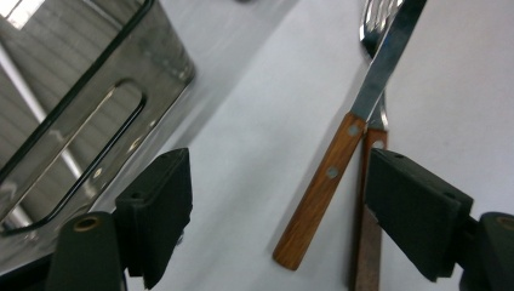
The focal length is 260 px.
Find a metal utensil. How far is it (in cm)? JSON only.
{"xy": [306, 220], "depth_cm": 15.2}
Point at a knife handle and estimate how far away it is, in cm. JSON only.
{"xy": [291, 246], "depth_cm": 15.1}
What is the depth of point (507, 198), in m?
0.16
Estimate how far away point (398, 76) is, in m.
0.17
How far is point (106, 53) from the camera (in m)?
0.09
